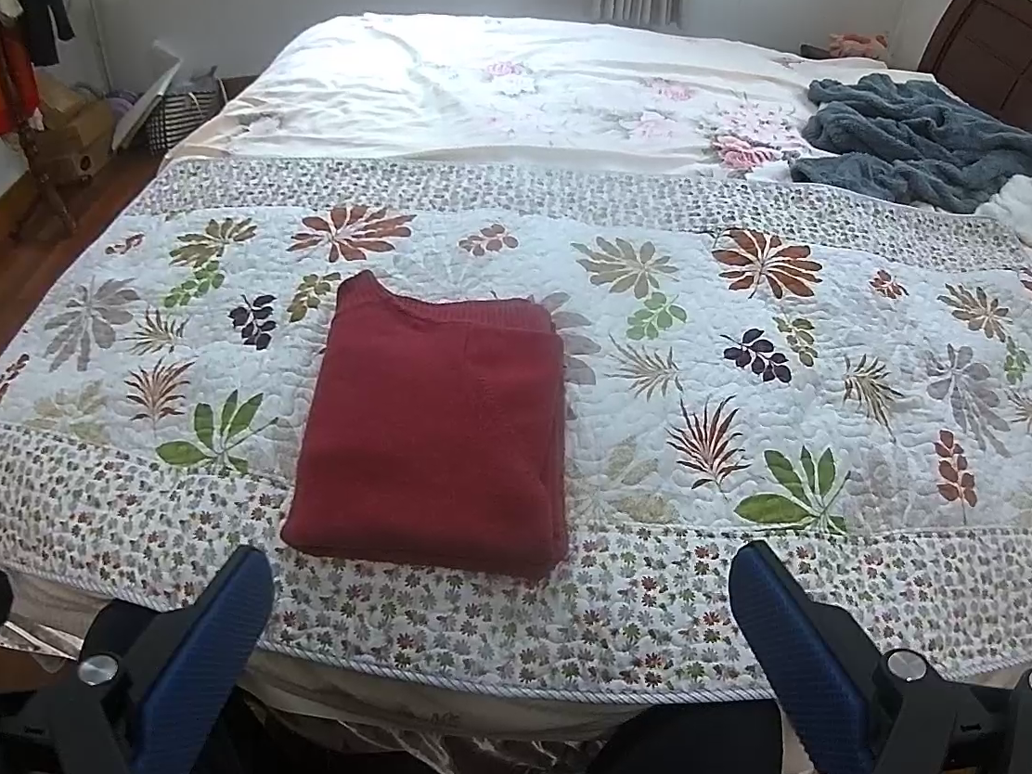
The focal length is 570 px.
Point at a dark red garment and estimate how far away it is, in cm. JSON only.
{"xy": [436, 431], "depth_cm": 49.4}
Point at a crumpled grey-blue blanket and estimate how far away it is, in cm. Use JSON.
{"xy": [928, 143], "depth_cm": 88.2}
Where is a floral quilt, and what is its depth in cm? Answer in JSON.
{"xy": [826, 403], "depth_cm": 56.0}
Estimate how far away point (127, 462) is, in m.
0.488
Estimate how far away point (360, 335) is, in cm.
56.2
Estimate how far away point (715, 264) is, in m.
0.726
